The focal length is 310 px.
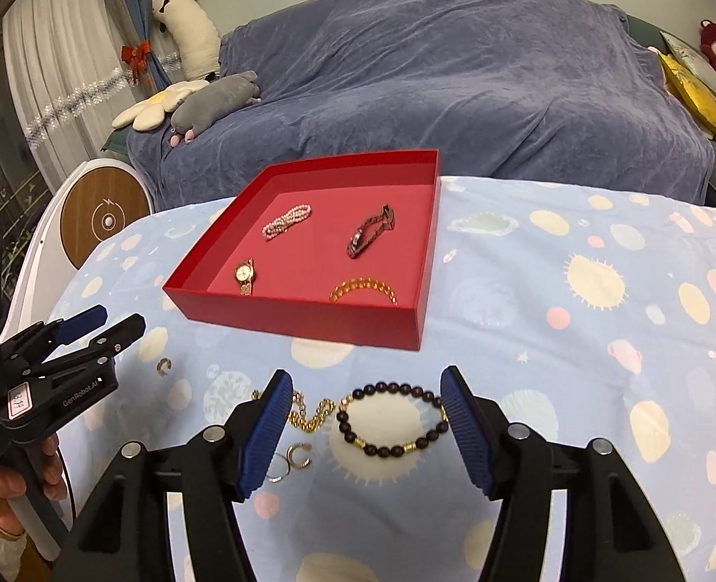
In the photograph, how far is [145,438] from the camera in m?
0.196

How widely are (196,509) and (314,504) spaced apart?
132 millimetres

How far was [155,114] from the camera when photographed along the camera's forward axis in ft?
3.088

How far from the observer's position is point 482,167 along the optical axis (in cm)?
71.2

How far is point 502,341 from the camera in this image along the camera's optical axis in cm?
20.2

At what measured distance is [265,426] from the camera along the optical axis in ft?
0.280

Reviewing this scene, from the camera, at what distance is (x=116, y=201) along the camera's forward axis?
894mm

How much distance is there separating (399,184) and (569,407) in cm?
31.6

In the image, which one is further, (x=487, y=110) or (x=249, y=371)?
(x=487, y=110)

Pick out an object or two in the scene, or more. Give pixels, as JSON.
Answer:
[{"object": "dark beaded bracelet", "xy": [392, 420]}, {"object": "gold chain", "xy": [310, 417]}]

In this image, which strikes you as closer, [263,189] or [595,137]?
[263,189]

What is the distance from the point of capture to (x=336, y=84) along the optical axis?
0.985m

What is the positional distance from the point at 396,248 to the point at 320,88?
107.2cm

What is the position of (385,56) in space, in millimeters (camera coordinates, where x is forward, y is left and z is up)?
(897, -100, 885)

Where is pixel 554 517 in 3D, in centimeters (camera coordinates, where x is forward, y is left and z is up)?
(11.0, -11.2, -13.0)

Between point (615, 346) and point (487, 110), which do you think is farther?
point (487, 110)

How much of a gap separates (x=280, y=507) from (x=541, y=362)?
200 millimetres

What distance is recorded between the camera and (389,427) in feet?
0.587
